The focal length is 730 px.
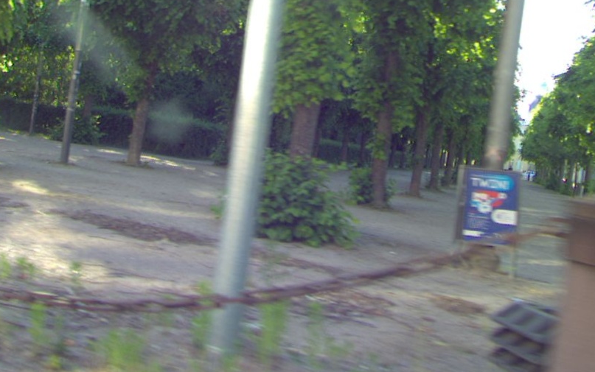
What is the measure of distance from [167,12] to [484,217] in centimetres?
1155

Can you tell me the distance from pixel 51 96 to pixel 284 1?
125 ft

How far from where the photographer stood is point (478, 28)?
17.3 m

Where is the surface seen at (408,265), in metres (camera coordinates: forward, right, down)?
(9.01, 1.34, 0.92)

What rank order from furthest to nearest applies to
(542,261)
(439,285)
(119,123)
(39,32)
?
(119,123) > (39,32) > (542,261) > (439,285)

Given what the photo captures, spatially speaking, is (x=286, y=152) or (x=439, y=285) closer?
(x=439, y=285)

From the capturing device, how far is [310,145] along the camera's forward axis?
33.2 ft

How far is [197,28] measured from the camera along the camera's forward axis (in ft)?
60.2

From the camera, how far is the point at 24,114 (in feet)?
119

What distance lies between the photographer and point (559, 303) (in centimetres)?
807

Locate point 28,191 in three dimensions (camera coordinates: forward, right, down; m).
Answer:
(10.21, -3.85, 0.09)

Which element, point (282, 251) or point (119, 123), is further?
point (119, 123)

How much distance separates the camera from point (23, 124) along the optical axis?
1433 inches

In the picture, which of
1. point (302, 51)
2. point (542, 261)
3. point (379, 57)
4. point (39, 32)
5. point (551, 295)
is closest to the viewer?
point (551, 295)

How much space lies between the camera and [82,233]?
7.52 m

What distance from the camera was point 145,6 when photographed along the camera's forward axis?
1770cm

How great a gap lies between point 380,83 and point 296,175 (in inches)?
281

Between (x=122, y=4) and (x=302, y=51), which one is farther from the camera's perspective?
(x=122, y=4)

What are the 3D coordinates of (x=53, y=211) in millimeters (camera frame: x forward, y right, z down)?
(8669, -2953, 288)

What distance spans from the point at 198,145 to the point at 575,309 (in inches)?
1071

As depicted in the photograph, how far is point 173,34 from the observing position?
18268 millimetres

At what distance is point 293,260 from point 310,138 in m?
2.50

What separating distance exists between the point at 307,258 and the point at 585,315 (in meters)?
2.93
